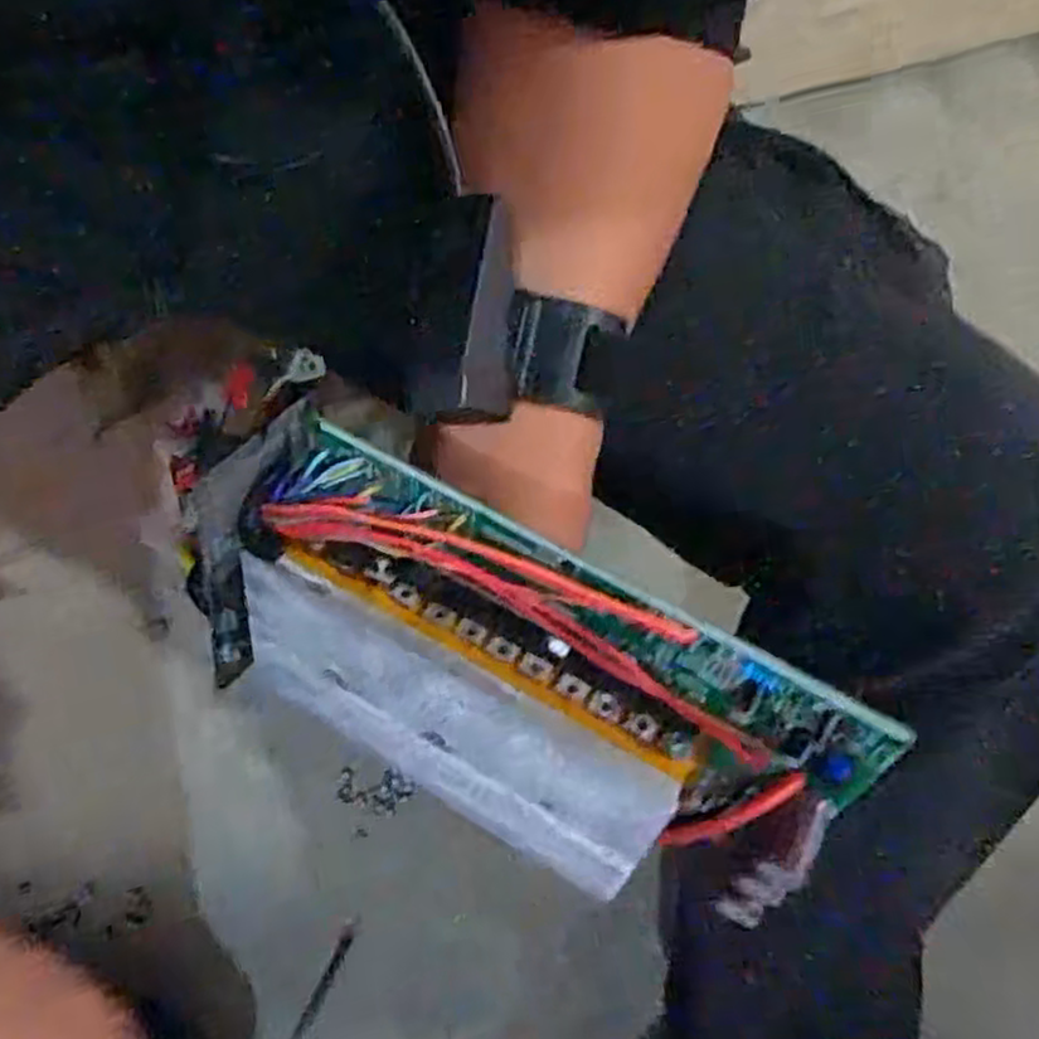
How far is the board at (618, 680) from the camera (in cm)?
29.8
